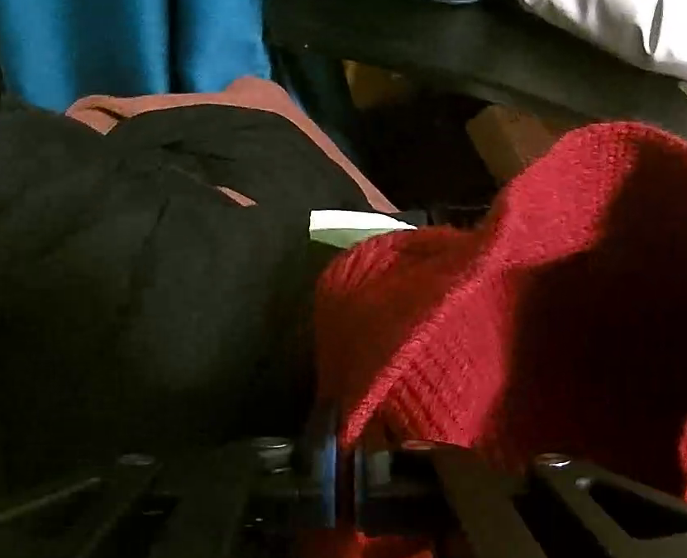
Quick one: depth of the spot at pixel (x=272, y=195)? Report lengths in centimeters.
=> 36.1 centimeters
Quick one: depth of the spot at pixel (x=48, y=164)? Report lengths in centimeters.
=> 33.8 centimeters
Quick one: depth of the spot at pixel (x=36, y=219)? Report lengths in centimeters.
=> 29.0 centimeters
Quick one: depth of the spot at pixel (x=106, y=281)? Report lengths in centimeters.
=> 25.6 centimeters
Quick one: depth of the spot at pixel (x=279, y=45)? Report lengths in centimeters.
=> 40.6 centimeters
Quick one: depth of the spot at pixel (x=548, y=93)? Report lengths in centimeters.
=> 35.9 centimeters
